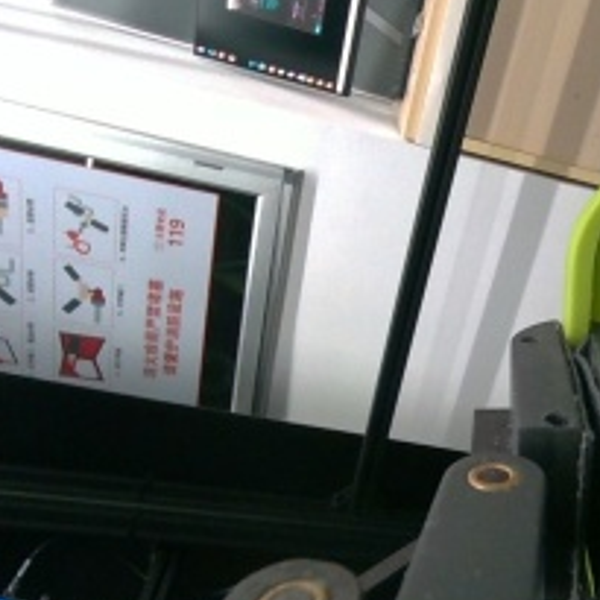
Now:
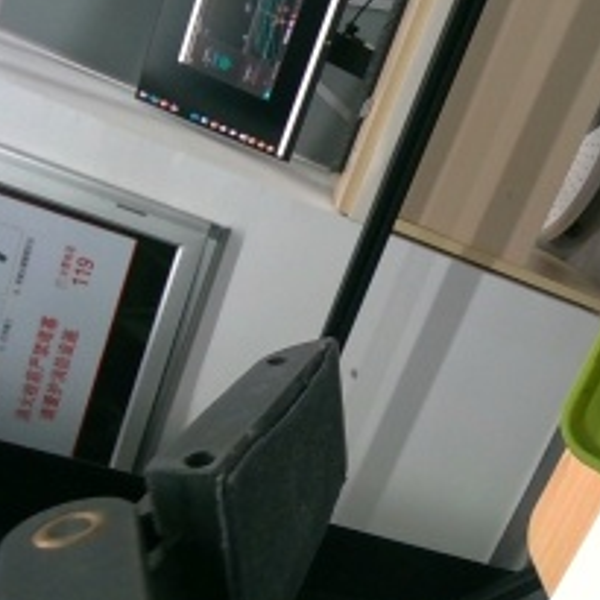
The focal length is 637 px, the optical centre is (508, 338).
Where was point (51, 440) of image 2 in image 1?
[177, 393]
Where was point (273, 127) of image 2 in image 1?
[329, 62]
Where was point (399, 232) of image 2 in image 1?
[468, 151]
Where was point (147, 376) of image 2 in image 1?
[250, 325]
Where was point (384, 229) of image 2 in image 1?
[452, 153]
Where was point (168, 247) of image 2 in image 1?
[248, 197]
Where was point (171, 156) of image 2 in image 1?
[237, 106]
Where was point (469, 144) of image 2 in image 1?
[529, 47]
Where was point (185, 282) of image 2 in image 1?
[270, 230]
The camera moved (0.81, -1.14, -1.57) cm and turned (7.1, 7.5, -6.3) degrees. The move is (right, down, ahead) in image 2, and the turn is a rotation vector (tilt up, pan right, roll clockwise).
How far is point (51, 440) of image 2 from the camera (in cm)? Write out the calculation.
In image 1: (177, 393)
Lens distortion: too large to triangulate
Estimated depth ≈ 122.0 cm
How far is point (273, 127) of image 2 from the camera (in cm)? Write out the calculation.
In image 1: (329, 62)
Lens distortion: small
With the camera's turn undone = (329, 62) rotated by (-7.1, -7.5, 6.3) degrees = (274, 120)
Parallax in y = 120 - 127 = -7 px, too small to triangulate
Estimated depth ≈ 151.9 cm
